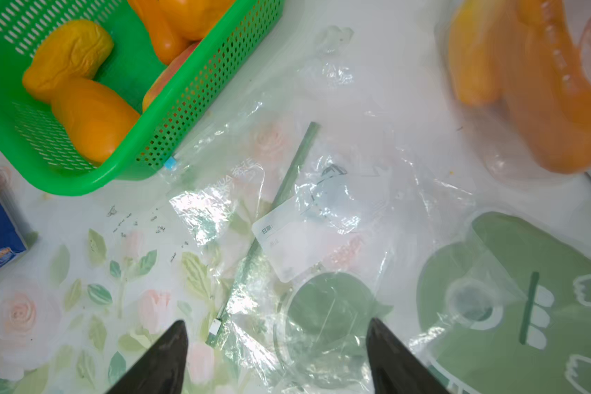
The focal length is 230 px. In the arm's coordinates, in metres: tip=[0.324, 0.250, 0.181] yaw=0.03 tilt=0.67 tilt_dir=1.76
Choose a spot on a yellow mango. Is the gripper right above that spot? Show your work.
Yellow mango: pixel (76, 48)
Going straight down, the gripper lands at: (296, 276)
Offset right in the picture ≈ -0.269 m
Offset up in the picture ≈ 0.253 m
Picture right, in the arm's axes = (cos(yaw), sin(yaw)) = (cos(0.03), sin(0.03)) = (1.000, 0.030)
Picture up, in the arm's axes = (-sin(yaw), cos(yaw)) = (-0.030, 1.000)
Move = offset right * picture right + offset up * picture up = -0.269 * (1.000, 0.030) + 0.253 * (-0.030, 1.000) = (-0.277, 0.245) m
Target = tip + move = (0.324, 0.250) + (-0.277, 0.245) = (0.047, 0.495) m
Distance to move = sqrt((-0.277)^2 + 0.245^2) = 0.370 m
Lined up (within 0.02 m)? 0.370 >= 0.02, so no
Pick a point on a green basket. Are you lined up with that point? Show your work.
Green basket: pixel (21, 7)
Going straight down, the gripper lands at: (296, 276)
Offset right in the picture ≈ -0.313 m
Offset up in the picture ≈ 0.282 m
Picture right, in the arm's axes = (cos(yaw), sin(yaw)) = (cos(0.03), sin(0.03)) = (1.000, 0.030)
Picture up, in the arm's axes = (-sin(yaw), cos(yaw)) = (-0.030, 1.000)
Move = offset right * picture right + offset up * picture up = -0.313 * (1.000, 0.030) + 0.282 * (-0.030, 1.000) = (-0.321, 0.273) m
Target = tip + move = (0.324, 0.250) + (-0.321, 0.273) = (0.003, 0.523) m
Distance to move = sqrt((-0.321)^2 + 0.273^2) = 0.421 m
Lined up (within 0.02 m)? 0.421 >= 0.02, so no
